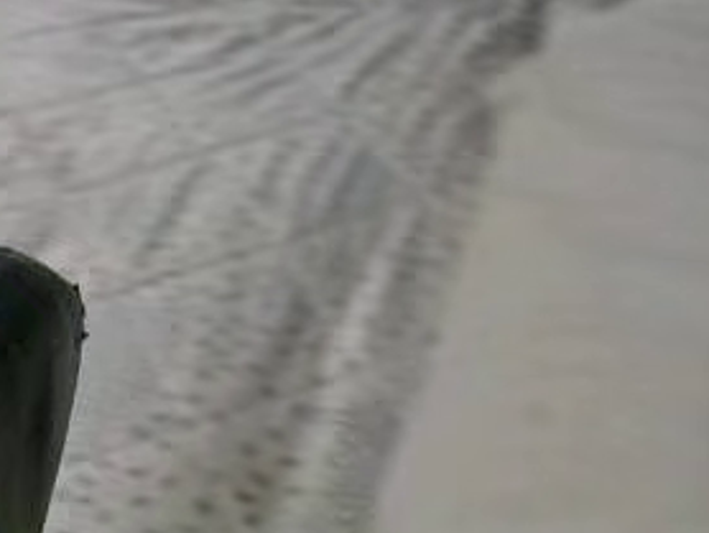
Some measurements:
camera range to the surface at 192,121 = 69.3cm.
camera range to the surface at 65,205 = 62.9cm.
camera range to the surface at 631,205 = 39.8cm.
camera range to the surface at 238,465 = 49.2cm.
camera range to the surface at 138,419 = 51.1cm.
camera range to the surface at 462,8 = 79.5cm.
